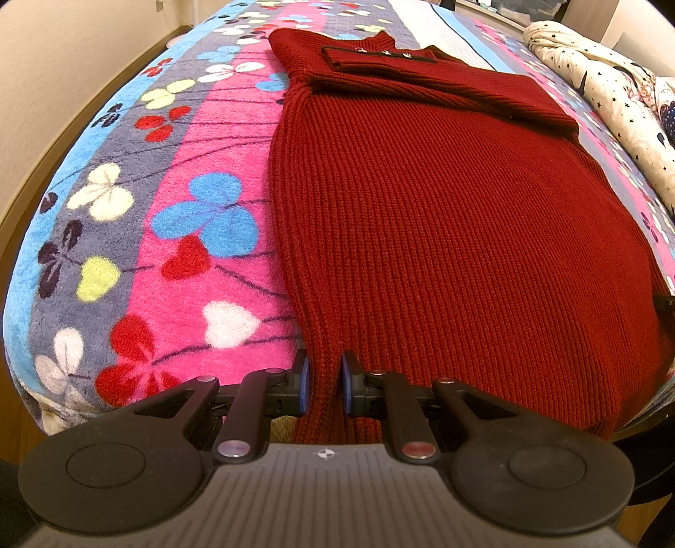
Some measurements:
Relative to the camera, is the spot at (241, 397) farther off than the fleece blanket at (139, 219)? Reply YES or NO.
NO
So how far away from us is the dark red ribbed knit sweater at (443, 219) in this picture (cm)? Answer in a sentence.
The dark red ribbed knit sweater at (443, 219) is at a depth of 21.4 cm.
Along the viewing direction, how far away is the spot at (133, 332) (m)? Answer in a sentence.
From the viewpoint of this photo, the spot at (133, 332) is 0.156 m away.
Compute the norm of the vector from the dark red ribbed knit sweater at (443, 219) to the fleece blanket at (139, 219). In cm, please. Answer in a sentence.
Between the dark red ribbed knit sweater at (443, 219) and the fleece blanket at (139, 219), the distance is 21.6 cm.
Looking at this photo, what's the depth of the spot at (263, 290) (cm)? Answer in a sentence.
The distance between the lens and the spot at (263, 290) is 18.1 cm.
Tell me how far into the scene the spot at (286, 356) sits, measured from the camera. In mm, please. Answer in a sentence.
The distance from the camera to the spot at (286, 356) is 166 mm.
